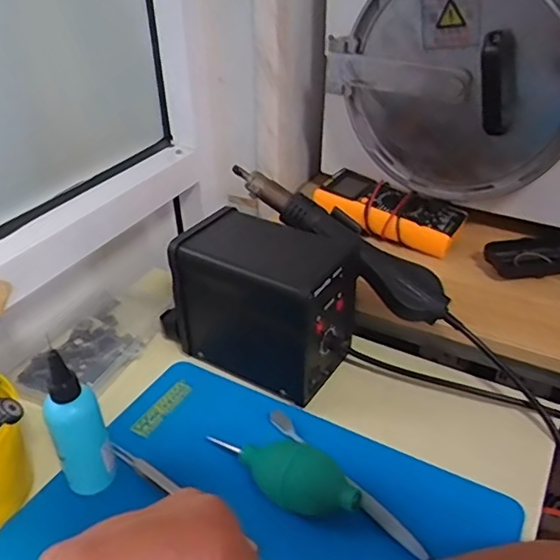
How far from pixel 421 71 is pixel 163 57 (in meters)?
0.301

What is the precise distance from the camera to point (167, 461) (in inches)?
18.59

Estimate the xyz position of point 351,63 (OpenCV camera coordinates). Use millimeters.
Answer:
(81, -247, 641)

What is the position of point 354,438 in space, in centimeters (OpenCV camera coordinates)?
(6.7, 14.1, 49.9)

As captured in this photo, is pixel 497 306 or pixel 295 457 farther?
pixel 497 306

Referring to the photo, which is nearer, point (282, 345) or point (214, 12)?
point (282, 345)

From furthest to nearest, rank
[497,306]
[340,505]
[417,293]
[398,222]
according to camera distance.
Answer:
[398,222] → [497,306] → [417,293] → [340,505]

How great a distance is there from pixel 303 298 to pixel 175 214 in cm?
37.3

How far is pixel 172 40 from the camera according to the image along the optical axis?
0.652 metres

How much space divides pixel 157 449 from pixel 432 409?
268 mm

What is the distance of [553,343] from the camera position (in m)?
0.545

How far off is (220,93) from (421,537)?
537mm

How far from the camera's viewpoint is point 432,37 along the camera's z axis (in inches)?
23.12

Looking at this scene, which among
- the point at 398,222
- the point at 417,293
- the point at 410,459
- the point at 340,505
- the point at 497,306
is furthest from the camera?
the point at 398,222

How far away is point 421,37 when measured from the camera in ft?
1.921

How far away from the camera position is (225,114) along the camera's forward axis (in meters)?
0.710

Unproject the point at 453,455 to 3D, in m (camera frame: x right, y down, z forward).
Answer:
(0.173, 0.175, 0.560)

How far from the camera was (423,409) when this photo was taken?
1.833ft

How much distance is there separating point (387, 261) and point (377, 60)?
26.5 centimetres

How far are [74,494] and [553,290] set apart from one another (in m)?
0.523

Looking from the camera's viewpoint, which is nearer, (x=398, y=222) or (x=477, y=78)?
(x=477, y=78)

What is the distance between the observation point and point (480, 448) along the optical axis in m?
0.549

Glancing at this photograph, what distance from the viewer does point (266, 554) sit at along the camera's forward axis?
414mm
